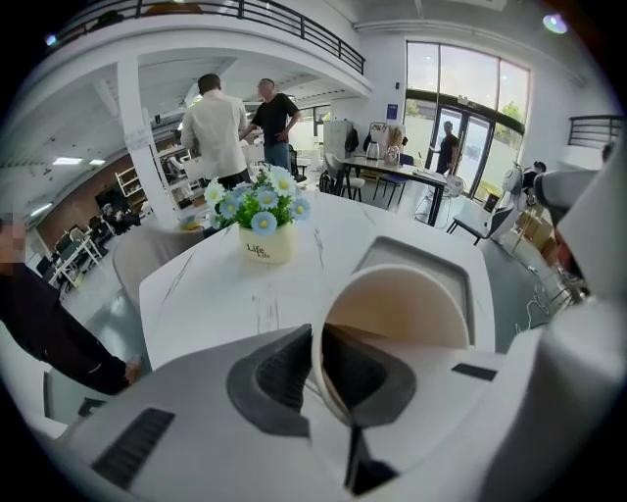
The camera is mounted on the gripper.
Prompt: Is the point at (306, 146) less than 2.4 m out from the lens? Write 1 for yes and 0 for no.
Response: 0

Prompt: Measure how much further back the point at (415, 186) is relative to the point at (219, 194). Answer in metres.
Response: 2.80

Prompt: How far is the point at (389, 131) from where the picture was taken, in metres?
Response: 3.11

